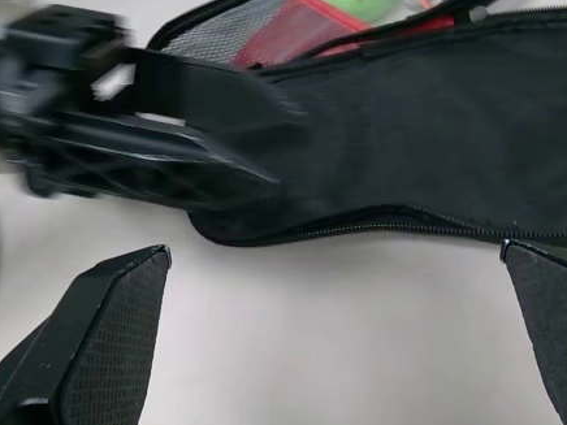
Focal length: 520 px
Tell me the distance between the camera and pixel (85, 365).
1. 4.1cm
2. 1.7cm
3. 2.6cm
4. 6.5cm
-> 4.
Which one is closer to the lens, pixel (150, 55) or pixel (515, 129), in this image?
1. pixel (515, 129)
2. pixel (150, 55)
-> 2.
When you look at this picture and think about how far things are from the camera, which would you say is nearer, pixel (334, 3) or pixel (226, 163)?
1. pixel (226, 163)
2. pixel (334, 3)
-> 1.
